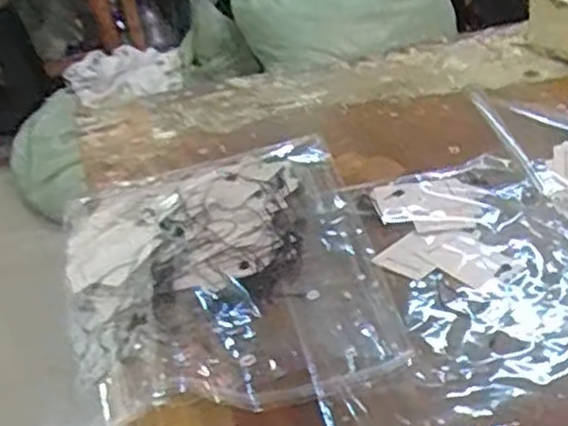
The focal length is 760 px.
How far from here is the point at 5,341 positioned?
1760 mm

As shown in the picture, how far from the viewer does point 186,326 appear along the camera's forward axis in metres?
0.57

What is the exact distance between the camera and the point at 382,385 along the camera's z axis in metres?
0.49

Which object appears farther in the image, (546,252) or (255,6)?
(255,6)

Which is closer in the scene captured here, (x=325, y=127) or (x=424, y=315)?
(x=424, y=315)

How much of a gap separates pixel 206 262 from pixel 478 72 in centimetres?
46.5

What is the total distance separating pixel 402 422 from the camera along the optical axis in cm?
46.2

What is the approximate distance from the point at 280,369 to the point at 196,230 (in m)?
0.17

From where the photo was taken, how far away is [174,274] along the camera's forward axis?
0.61 m

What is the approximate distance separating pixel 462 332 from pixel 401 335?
4.5 cm

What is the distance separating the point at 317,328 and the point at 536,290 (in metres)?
0.17

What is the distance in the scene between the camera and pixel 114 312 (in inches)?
23.33

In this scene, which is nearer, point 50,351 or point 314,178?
point 314,178

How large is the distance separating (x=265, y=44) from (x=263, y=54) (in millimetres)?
73

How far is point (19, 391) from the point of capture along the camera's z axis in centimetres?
171.5

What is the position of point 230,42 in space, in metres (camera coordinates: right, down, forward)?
(-0.142, -0.478, 2.258)

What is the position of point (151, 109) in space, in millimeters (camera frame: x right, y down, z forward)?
(-148, -118, 929)

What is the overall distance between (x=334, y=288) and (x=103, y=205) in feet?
0.81

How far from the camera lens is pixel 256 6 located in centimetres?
203.8

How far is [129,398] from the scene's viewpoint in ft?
1.60

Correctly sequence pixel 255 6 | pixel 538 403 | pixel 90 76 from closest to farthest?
pixel 538 403
pixel 255 6
pixel 90 76

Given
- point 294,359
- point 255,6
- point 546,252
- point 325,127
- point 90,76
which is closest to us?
point 294,359

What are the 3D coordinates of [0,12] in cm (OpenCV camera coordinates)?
(-74.8, -53.4, 227.7)
